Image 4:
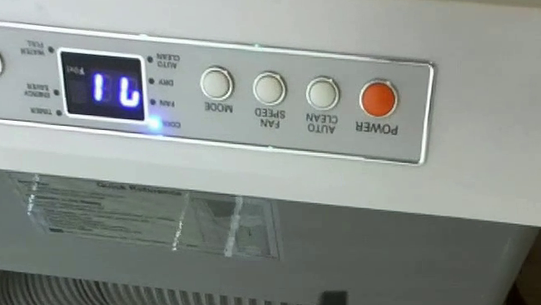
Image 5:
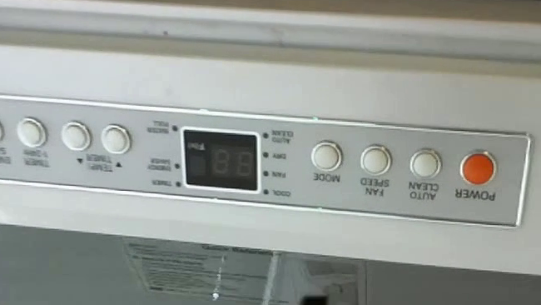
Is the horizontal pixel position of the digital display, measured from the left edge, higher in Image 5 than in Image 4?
yes
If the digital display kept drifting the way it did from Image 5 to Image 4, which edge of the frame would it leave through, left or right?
left
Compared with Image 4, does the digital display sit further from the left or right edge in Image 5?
left
